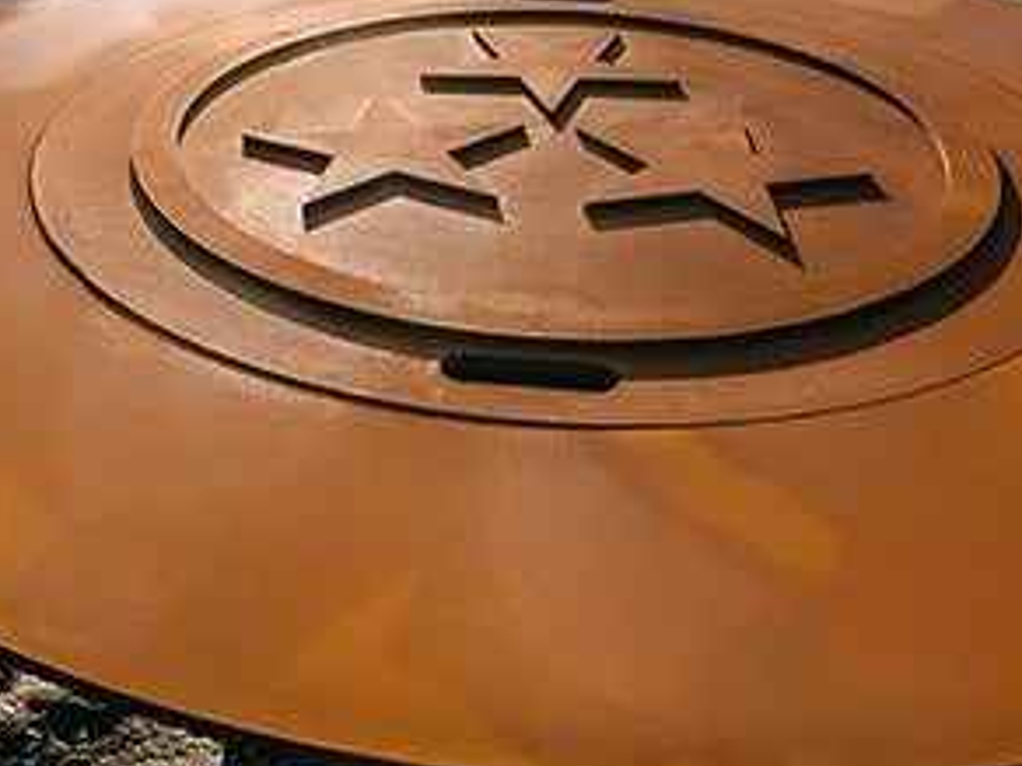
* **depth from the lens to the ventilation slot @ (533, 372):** 47 inches.
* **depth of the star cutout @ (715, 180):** 53 inches.
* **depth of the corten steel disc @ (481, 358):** 46 inches.
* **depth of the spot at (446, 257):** 50 inches.
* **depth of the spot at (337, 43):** 64 inches.
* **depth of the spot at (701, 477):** 43 inches.
